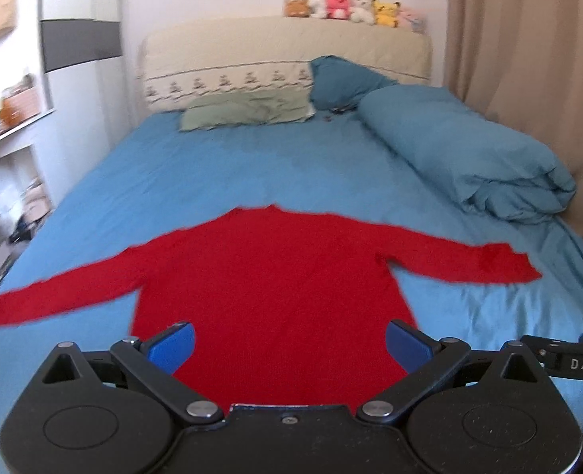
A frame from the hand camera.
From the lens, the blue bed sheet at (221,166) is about 908 mm away.
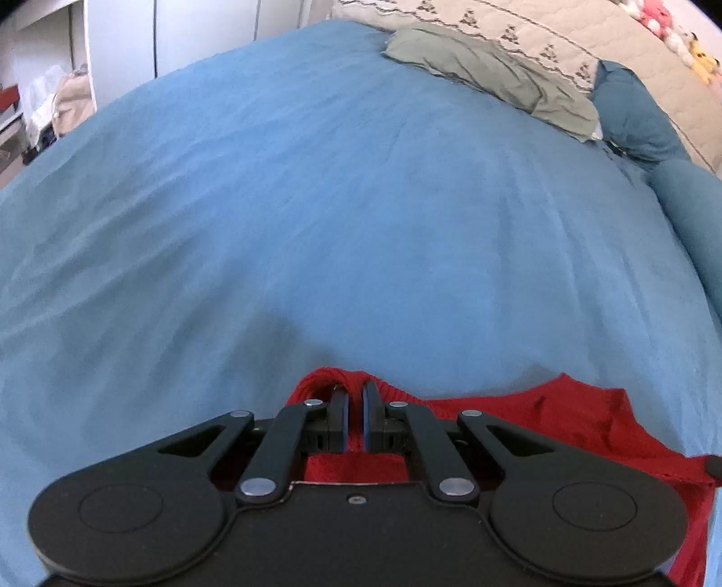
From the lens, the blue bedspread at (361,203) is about 292 mm away.
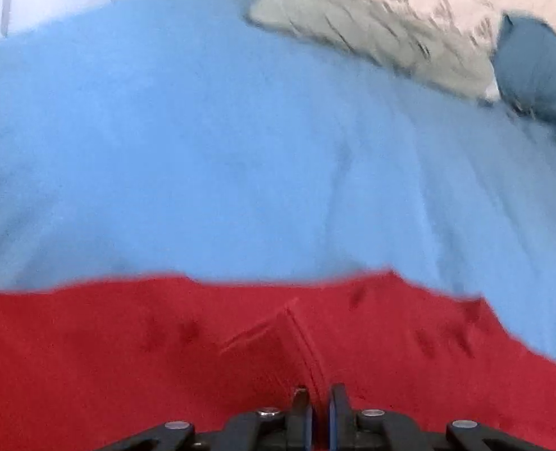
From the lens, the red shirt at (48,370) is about 174 mm away.
